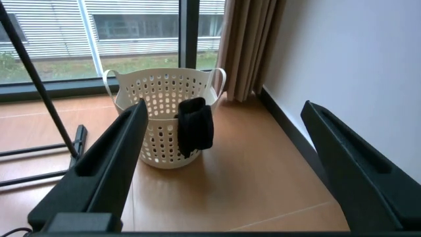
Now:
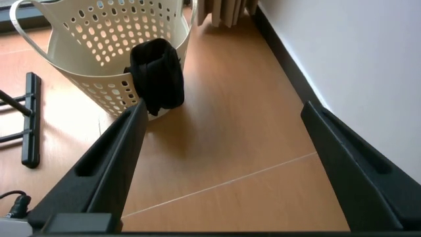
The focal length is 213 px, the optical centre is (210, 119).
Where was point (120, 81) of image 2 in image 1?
[167, 125]
